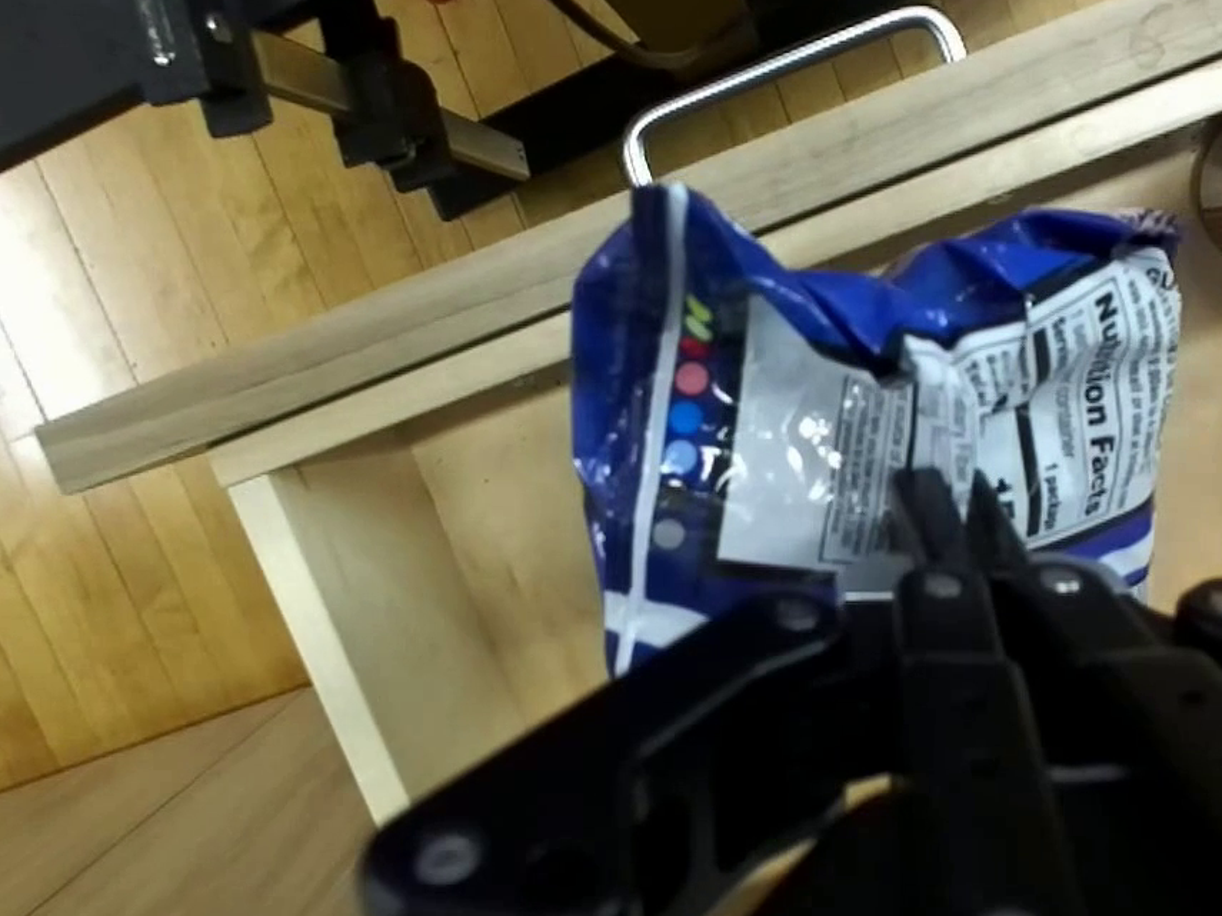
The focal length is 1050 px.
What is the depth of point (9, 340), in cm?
119.4
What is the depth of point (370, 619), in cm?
32.2
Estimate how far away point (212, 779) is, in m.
0.894
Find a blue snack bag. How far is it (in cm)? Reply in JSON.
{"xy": [778, 383], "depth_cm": 16.6}
